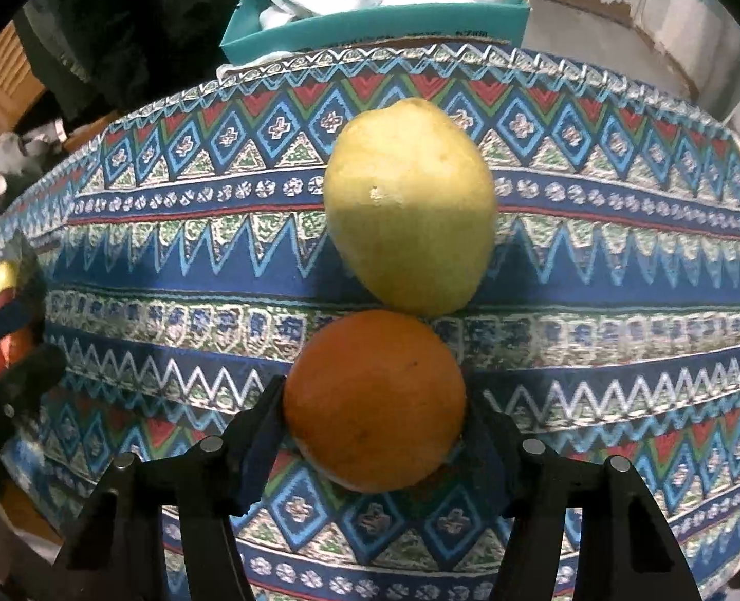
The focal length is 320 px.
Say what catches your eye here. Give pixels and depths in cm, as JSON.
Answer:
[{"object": "orange", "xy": [375, 397], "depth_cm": 8.8}, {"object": "yellow-green pear", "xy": [410, 203], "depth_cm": 9.1}]

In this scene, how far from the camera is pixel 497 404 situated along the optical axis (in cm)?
13.0

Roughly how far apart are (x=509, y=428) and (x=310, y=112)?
0.186m

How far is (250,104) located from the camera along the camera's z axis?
0.167 meters

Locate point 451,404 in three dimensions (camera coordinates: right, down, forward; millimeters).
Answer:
(26, 33, 94)

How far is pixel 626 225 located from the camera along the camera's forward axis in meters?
0.133

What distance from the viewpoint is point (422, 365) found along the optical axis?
93mm

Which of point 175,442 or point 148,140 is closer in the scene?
point 175,442

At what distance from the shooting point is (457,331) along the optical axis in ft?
0.460

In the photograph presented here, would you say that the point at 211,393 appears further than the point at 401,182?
Yes

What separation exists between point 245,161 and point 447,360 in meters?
0.160

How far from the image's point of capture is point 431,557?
0.358 ft

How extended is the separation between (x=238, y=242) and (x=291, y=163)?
5.4 centimetres

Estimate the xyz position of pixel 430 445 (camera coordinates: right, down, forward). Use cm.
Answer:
(1.9, 4.5, 9.1)

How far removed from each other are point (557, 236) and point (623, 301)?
51 mm

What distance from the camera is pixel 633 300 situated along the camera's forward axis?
0.413ft

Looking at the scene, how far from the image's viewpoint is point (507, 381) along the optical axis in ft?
0.430

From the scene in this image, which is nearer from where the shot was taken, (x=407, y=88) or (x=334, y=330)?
(x=334, y=330)
